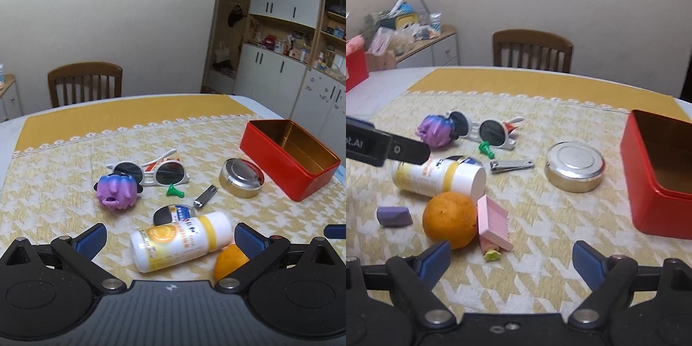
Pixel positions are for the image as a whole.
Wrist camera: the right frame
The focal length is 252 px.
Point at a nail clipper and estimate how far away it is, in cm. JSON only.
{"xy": [512, 165], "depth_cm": 31.9}
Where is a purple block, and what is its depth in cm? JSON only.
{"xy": [393, 216], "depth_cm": 24.1}
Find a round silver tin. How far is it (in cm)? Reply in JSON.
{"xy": [574, 165], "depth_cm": 29.2}
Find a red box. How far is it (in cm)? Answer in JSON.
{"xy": [687, 177], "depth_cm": 31.1}
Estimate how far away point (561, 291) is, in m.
0.204
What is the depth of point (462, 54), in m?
1.234
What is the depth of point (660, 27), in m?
0.927
